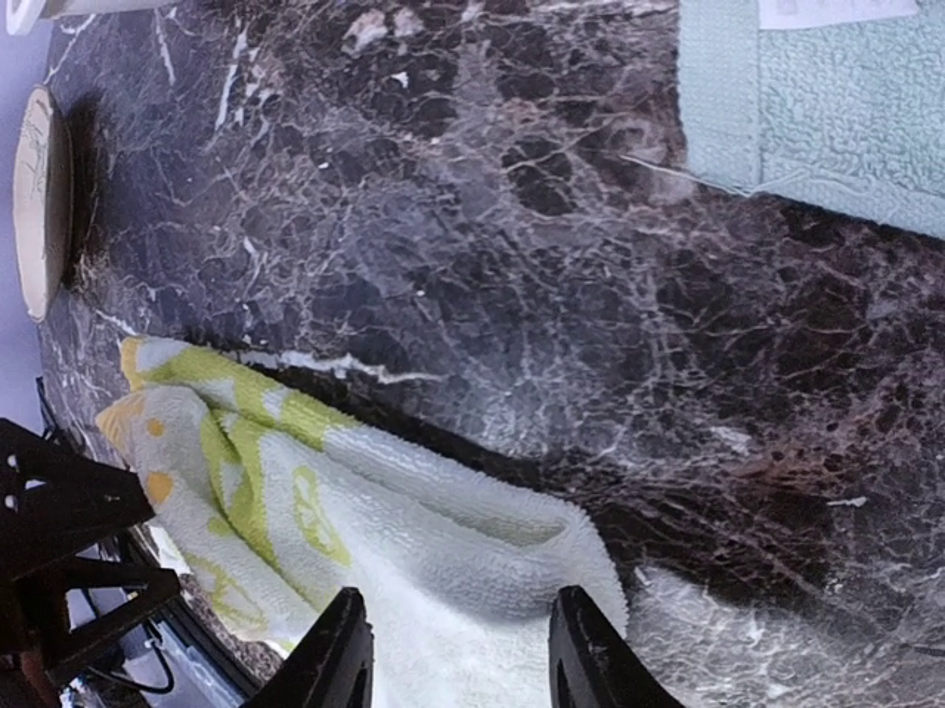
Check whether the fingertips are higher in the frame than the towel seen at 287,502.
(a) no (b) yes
a
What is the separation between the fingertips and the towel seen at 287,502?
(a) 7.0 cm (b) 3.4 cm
a
